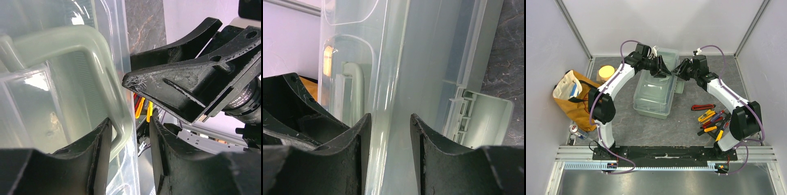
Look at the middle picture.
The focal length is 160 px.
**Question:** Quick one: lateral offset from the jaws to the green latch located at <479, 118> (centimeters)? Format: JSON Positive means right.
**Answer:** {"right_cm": 11.0}

